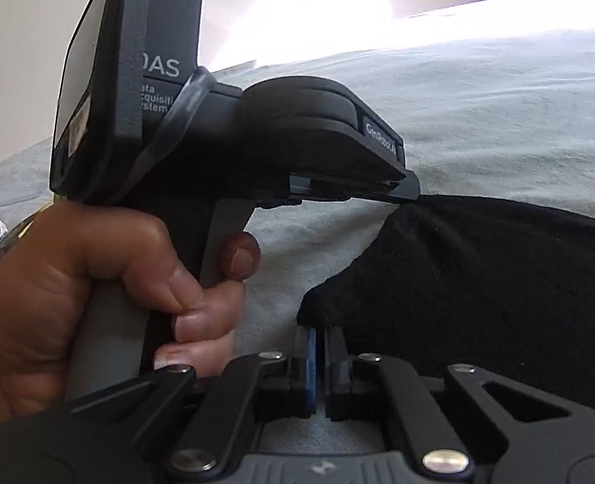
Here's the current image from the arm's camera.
Prompt: Of the surface at 305,253 and the surface at 494,101, which sits deeper in the scene?
Response: the surface at 494,101

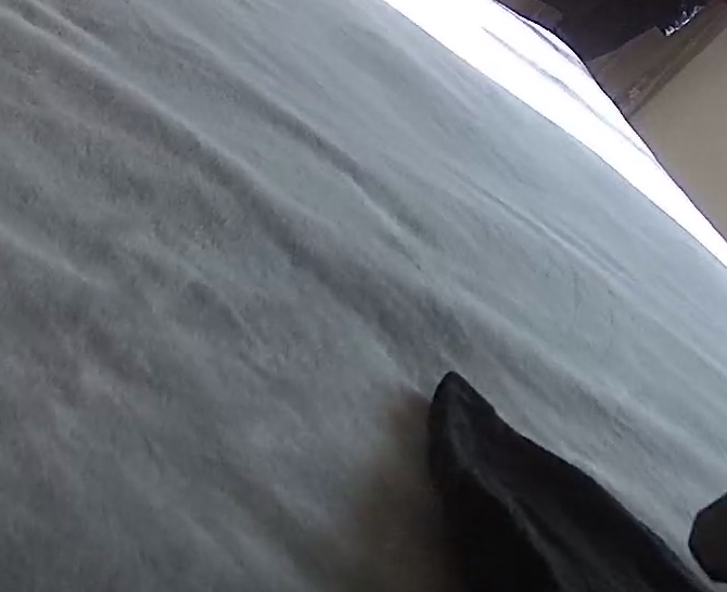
Prompt: Of the surface at 187,65 and the surface at 712,52, which sits deeper in the scene?
Response: the surface at 712,52

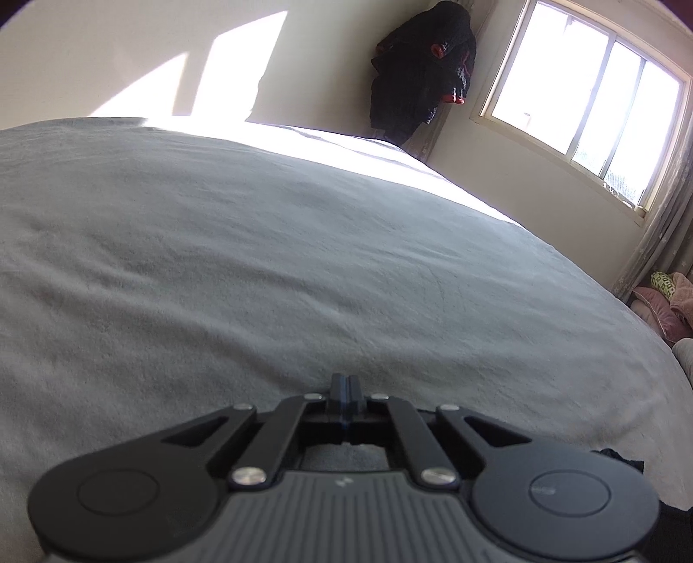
Prompt: Of the surface at 154,198 and the surface at 332,186, which sits deeper in the scene?
Response: the surface at 332,186

